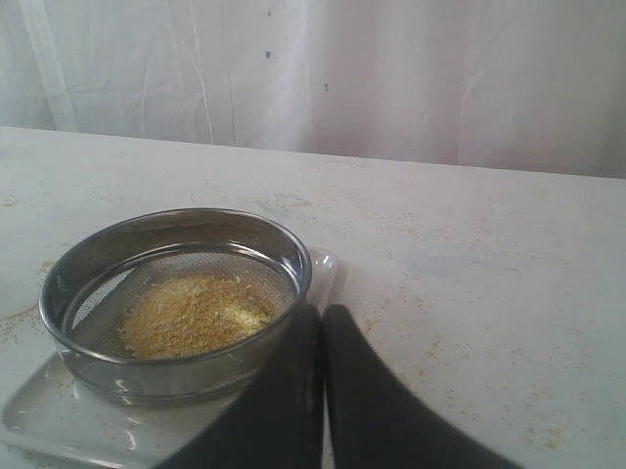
(1) Is the gripper more to the left than the sieve at pixel <92, 287> is?
Solution: no
(2) Relative to the hand, does the white tray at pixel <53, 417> fall on the left or right? Tell me briefly.
Solution: The white tray? left.
(3) What's the tool-frame vertical offset between the gripper's line and the white tray? Answer in a sentence.
Solution: The white tray is 0.17m down.
(4) How far must I push the gripper forward so the fingertips line up with the sieve at pixel <92, 287>? Tell me briefly.
Solution: Around 0.28m to go.
(5) How far from the camera would you say the white tray is? Tell me briefly.
Solution: Looks like 0.33m.
